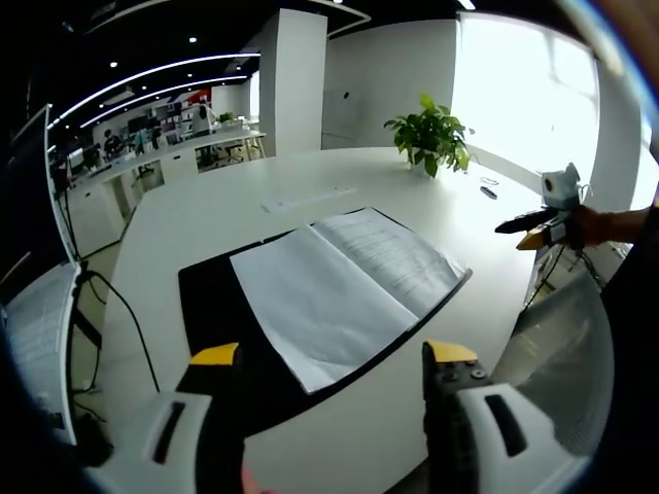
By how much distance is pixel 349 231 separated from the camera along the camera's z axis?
45.0 cm

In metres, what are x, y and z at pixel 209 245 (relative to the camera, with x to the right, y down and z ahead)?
(-0.263, -0.004, 0.413)

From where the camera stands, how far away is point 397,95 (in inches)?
88.93

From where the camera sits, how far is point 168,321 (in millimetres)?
252

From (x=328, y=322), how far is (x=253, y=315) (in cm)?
10.8

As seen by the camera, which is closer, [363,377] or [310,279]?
[363,377]

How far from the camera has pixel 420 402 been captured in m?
0.189

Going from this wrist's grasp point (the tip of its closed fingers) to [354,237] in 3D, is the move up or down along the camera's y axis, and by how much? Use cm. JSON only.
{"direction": "up", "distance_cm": 7.9}

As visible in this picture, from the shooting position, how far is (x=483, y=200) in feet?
2.429

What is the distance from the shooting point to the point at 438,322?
284 millimetres

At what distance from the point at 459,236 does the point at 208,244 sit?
596mm

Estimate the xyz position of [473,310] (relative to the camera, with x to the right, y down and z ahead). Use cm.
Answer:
(23.7, 10.6, 29.9)

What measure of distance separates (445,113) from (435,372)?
104.9 centimetres

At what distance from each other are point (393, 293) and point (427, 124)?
814 millimetres

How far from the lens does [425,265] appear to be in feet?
1.224

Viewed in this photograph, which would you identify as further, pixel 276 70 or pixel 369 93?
pixel 369 93

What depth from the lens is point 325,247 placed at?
1.328 ft

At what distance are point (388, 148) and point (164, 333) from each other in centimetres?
162.2

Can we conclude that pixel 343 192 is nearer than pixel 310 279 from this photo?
No

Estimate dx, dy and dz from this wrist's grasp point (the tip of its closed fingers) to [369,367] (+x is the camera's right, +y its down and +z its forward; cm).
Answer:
(4.1, 8.7, 11.5)

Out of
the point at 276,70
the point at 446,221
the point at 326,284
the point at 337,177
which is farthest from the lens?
the point at 276,70

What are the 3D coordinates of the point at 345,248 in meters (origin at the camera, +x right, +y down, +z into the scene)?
(0.024, 0.002, 0.402)

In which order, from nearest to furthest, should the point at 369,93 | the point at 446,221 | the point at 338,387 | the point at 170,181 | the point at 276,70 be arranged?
1. the point at 338,387
2. the point at 446,221
3. the point at 170,181
4. the point at 276,70
5. the point at 369,93

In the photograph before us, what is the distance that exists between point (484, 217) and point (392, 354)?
1.987 feet

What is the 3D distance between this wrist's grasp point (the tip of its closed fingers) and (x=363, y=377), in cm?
14.6

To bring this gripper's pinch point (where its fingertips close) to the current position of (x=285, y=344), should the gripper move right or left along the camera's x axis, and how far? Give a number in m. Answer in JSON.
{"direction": "left", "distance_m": 0.063}

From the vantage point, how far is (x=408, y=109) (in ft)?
7.398
